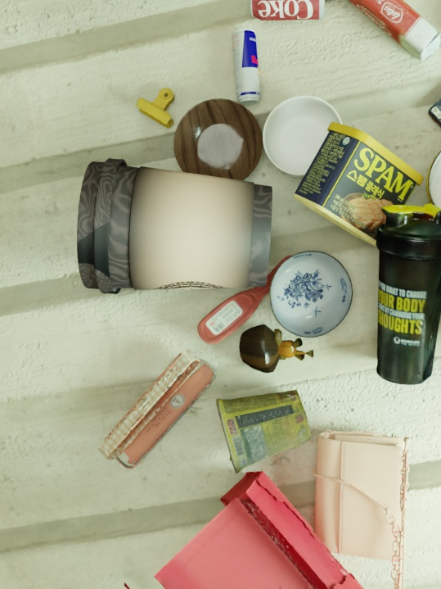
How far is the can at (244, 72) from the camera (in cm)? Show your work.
Opposite edges: (244, 29), (248, 104)
Real size ≈ 10.0 cm
Size in the image = √((248 − 244)² + (104 − 29)²) = 75 px
Focal length ≈ 750 px
Distance = focal length × real size / size in the image = 750 × 10.0 / 75 = 100.0 cm
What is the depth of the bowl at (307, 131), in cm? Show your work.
Opposite edges: (325, 100), (277, 168)
Real size ≈ 11.0 cm
Size in the image = √((325 − 277)² + (168 − 100)²) = 83 px
Distance = focal length × real size / size in the image = 750 × 11.0 / 83 = 99.4 cm
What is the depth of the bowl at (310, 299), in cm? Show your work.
Opposite edges: (310, 251), (310, 337)
Real size ≈ 11.3 cm
Size in the image = 337 − 251 = 86 px
Distance = focal length × real size / size in the image = 750 × 11.3 / 86 = 98.5 cm
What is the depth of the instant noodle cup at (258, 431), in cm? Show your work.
Opposite edges: (224, 435), (306, 414)
Real size ≈ 11.0 cm
Size in the image = √((306 − 224)² + (435 − 414)²) = 85 px
Distance = focal length × real size / size in the image = 750 × 11.0 / 85 = 97.1 cm
